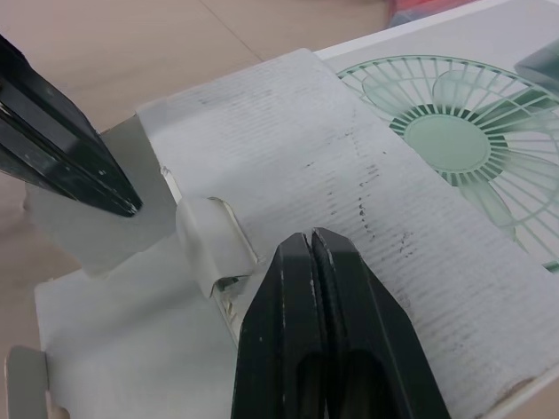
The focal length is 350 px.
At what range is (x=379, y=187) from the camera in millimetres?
118

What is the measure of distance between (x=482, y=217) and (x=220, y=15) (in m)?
0.397

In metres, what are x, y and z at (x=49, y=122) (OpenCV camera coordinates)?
(-0.076, -0.029, 0.115)

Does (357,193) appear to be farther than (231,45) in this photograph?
No

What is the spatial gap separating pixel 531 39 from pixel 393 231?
0.136 m

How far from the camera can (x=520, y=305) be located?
0.090 meters

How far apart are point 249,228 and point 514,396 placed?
0.081 meters

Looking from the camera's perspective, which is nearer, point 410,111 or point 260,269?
point 260,269

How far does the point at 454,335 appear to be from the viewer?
0.085m

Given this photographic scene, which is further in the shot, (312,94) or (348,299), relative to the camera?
(312,94)

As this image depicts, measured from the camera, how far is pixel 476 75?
152 millimetres

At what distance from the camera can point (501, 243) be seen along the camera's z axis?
10.2 cm

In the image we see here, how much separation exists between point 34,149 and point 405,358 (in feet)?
0.406

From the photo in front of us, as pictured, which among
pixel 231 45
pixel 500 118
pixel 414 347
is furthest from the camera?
pixel 231 45

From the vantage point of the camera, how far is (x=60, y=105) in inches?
4.65

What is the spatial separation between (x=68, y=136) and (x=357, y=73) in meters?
0.118

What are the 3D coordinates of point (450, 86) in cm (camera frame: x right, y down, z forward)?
(7.3, -5.3, 14.8)

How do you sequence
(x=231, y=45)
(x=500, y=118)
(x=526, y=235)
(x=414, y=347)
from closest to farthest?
(x=414, y=347) → (x=526, y=235) → (x=500, y=118) → (x=231, y=45)

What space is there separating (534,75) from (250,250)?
145 mm

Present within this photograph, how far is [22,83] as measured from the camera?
0.115m

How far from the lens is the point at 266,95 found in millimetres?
150

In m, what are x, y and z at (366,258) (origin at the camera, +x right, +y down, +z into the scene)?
(0.026, 0.015, 0.104)

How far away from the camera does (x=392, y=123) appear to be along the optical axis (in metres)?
0.137
